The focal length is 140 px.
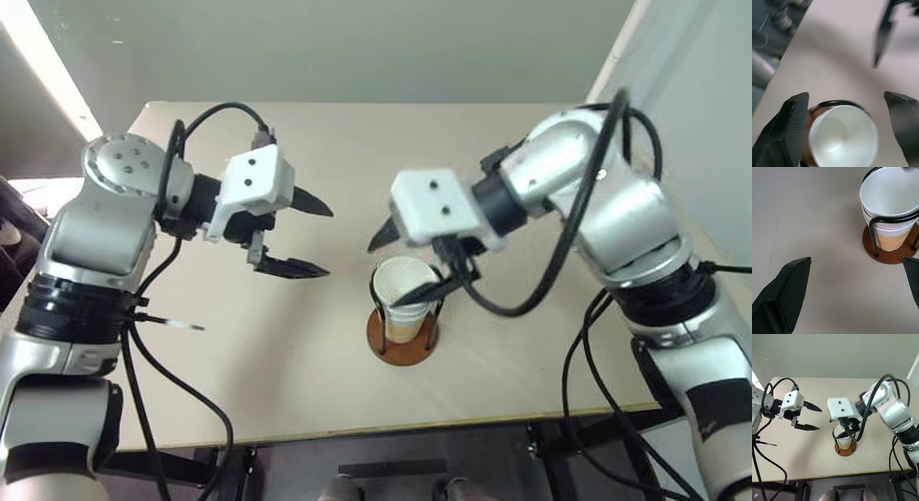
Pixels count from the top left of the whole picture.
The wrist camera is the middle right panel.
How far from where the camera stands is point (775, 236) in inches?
13.91

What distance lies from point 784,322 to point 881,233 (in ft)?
0.52

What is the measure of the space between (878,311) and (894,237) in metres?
0.12

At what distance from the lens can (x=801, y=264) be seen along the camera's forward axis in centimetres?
8.6

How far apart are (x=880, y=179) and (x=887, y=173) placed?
0.01 m

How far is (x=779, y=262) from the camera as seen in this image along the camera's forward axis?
0.32 m

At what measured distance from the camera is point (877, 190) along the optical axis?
0.18 metres

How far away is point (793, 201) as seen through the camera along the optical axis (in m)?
0.38

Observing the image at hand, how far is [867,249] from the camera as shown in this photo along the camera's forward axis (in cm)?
25.5

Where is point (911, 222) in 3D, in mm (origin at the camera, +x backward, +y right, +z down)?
(-154, 88, -32)

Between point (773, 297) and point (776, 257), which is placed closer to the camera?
point (773, 297)

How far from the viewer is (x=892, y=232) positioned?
17.2 cm

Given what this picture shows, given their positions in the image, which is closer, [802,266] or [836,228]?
[802,266]

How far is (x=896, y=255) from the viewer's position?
235mm

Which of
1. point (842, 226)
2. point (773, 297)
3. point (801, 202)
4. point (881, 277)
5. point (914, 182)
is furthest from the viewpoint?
point (801, 202)

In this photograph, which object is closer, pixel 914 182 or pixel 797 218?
pixel 914 182

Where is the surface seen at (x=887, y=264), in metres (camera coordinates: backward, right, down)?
(-0.242, 0.094, 0.025)

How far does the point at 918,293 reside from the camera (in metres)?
0.08

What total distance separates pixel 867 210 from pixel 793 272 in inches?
4.87

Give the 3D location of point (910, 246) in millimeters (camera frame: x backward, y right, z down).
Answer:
(-233, 132, -7)

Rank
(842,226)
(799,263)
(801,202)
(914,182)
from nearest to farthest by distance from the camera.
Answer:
(799,263) < (914,182) < (842,226) < (801,202)
